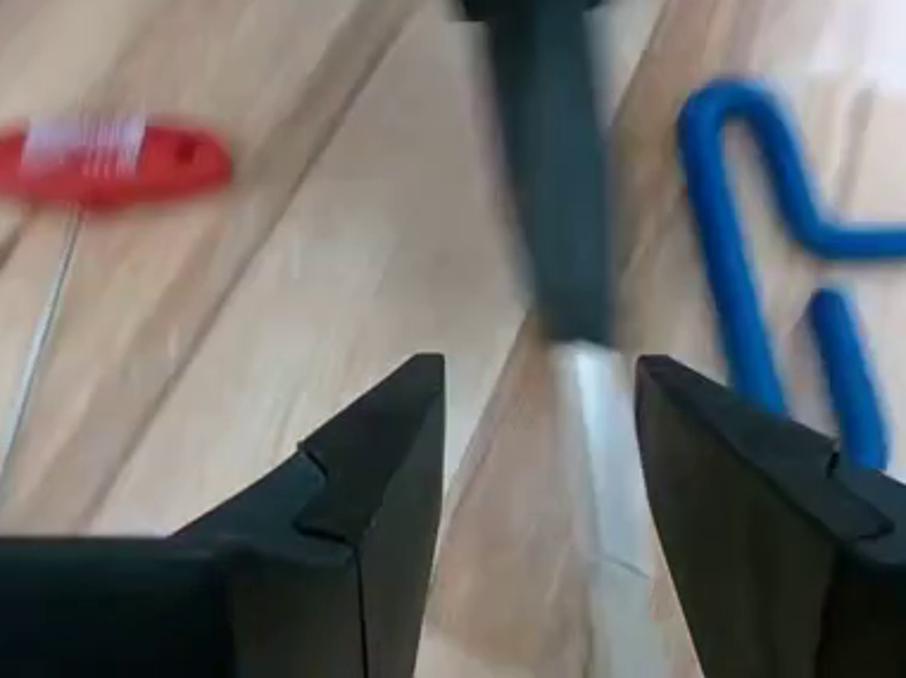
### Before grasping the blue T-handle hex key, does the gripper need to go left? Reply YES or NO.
NO

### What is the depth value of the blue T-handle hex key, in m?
0.202

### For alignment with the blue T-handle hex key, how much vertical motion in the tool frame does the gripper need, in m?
up 0.026

